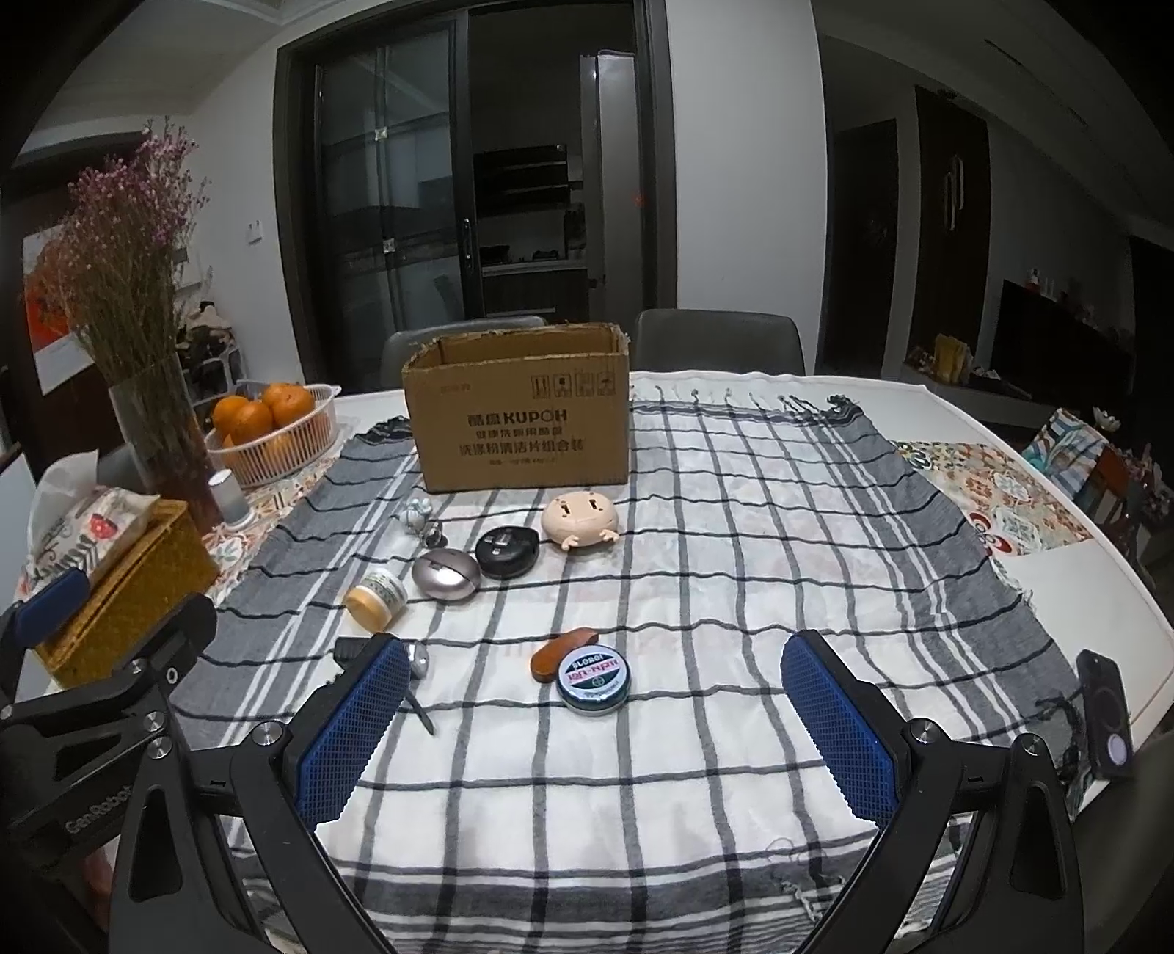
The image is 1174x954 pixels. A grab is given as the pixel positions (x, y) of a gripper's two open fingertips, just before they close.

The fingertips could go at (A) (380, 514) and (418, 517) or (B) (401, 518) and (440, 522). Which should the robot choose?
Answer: B

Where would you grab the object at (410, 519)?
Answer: [[395, 524], [436, 527]]

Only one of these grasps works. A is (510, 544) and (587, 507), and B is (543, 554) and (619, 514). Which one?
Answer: B

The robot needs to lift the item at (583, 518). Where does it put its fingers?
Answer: [[540, 545], [621, 525]]

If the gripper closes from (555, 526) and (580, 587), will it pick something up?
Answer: No

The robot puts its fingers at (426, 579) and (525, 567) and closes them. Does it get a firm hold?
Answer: No

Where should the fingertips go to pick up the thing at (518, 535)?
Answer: [[470, 543], [480, 609]]

